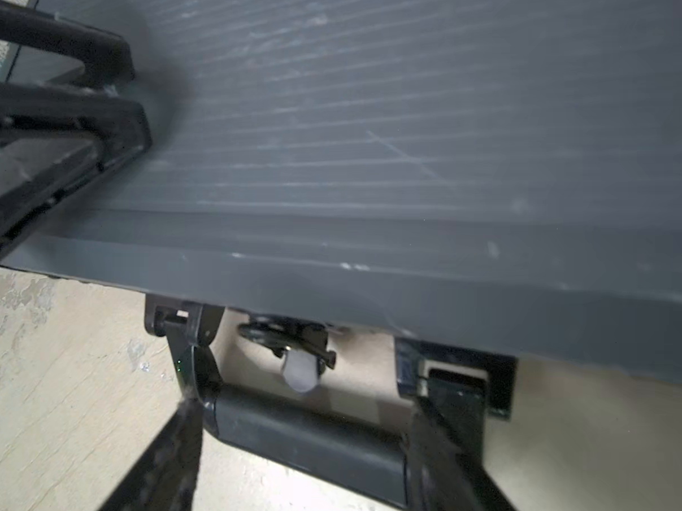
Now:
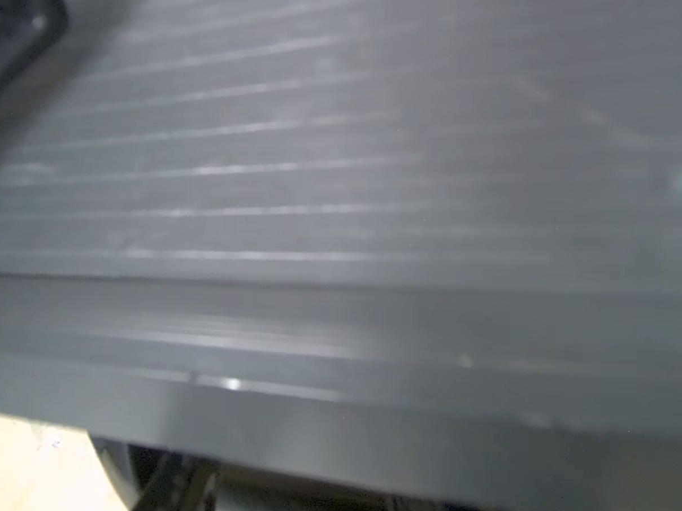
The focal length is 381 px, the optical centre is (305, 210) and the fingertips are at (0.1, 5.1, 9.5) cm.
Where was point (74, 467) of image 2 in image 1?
[154, 386]
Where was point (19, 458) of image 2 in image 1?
[119, 376]
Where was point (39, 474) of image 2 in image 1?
[131, 388]
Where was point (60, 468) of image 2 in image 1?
[145, 385]
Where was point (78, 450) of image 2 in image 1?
[159, 374]
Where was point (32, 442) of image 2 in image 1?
[129, 366]
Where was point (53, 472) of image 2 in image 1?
[141, 387]
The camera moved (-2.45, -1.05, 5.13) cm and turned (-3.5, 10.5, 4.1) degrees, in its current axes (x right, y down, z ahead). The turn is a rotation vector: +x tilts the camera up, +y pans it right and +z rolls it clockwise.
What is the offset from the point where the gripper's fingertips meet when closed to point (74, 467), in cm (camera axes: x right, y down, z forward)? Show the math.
Match in image 1: (154, 386)
Lens distortion: small
Without the rotation = (154, 386) rotated by (3.5, -10.5, -4.1) degrees = (85, 387)
Parallax in y = 387 − 467 = -80 px
Pixels from centre = 387 − 210 = 177 px
Depth = (focal length × move down − pixels from centre × move ahead) ÷ parallax = (381 × (-1.05) − 177 × 5.13) ÷ (-80) = (-400.05 − 908.01) ÷ (-80) = -1308.06 ÷ (-80) = 16.4 cm
Right of the camera ≈ -10.0 cm
Down from the camera ≈ 10.4 cm
From the fingertips = (right, down, depth) − fingertips = (-10.0, 10.4, 16.4) − (0.1, 5.1, 9.5) = (-10.1, 5.3, 6.9) cm
Would the fingertips close on that exact spot? no
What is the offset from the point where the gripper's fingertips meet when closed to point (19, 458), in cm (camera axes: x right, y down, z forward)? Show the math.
Match in image 1: (119, 376)
Lens distortion: small
Without the rotation = (119, 376) rotated by (3.5, -10.5, -4.1) degrees = (43, 382)
Parallax in y = 382 − 458 = -76 px
Pixels from centre = 382 − 210 = 172 px
Depth = (focal length × move down − pixels from centre × move ahead) ÷ parallax = (381 × (-1.05) − 172 × 5.13) ÷ (-76) = (-400.05 − 882.36) ÷ (-76) = -1282.41 ÷ (-76) = 16.9 cm
Right of the camera ≈ -12.7 cm
Down from the camera ≈ 10.3 cm
From the fingertips = (right, down, depth) − fingertips = (-12.7, 10.3, 16.9) − (0.1, 5.1, 9.5) = (-12.8, 5.2, 7.4) cm
Would the fingertips close on that exact spot? no
